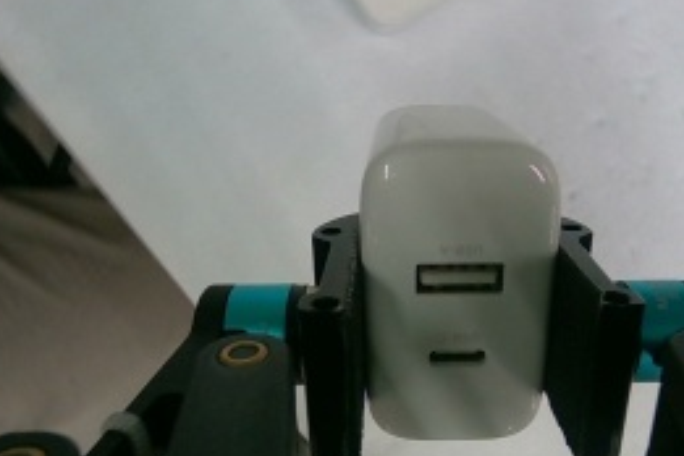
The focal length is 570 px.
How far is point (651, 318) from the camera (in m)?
0.088
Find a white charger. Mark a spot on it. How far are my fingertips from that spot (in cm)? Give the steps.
Where the fingertips would meet: pixel (434, 294), depth ≈ 11.2 cm
White charger: pixel (462, 190), depth ≈ 8.8 cm
Forward = object depth - fingertip depth = 8.8 - 11.2 = -2.4 cm
Right of the fingertips ≈ 0.2 cm
Down from the fingertips ≈ -1.8 cm
Total distance = √(forward² + right² + down²) = √((-2.4)² + 0.2² + (-1.8)²) = 3.0 cm
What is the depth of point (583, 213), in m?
0.255
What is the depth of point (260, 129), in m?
0.239
